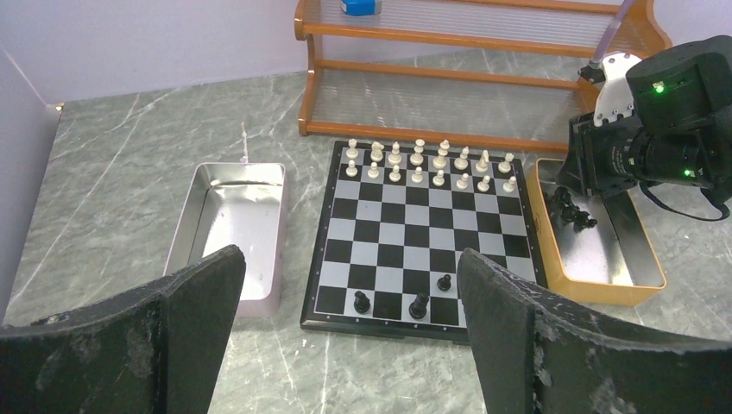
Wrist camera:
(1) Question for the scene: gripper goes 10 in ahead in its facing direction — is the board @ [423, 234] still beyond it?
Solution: no
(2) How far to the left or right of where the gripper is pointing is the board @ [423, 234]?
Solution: 0.078 m right
